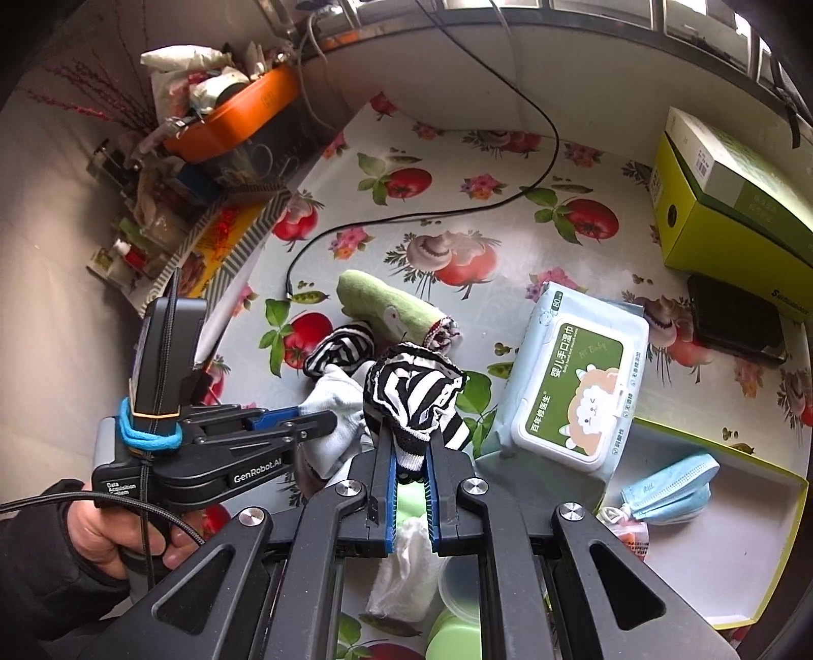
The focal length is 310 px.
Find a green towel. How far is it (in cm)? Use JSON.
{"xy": [399, 317], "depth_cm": 24.5}
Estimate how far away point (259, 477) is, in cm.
14.0
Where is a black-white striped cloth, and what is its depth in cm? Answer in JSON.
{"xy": [348, 347], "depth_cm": 27.7}
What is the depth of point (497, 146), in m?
0.381
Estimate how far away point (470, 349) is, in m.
0.272
